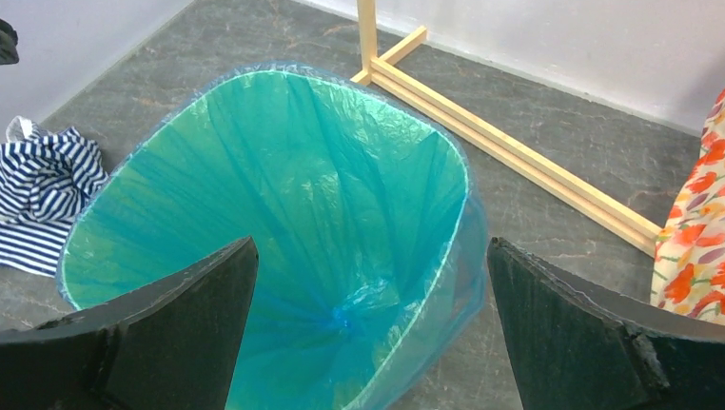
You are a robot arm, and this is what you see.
Depth comparison between the spot at pixel x=481, y=59 and the spot at pixel x=589, y=39: which is farther?
the spot at pixel x=481, y=59
31 centimeters — is the spot at pixel x=692, y=120 closer than that to the camera? True or false?
false
what is distance of the spot at pixel x=443, y=79 to the camera
approximately 66.1 centimeters
If I'm looking through this camera, how far away is the spot at pixel x=166, y=5?
approximately 81.2 centimeters
At what distance from the camera does the spot at pixel x=249, y=178 appear?
approximately 34.7 centimeters
What's the depth of the spot at pixel x=709, y=104 in this frame?
approximately 56.5 centimeters
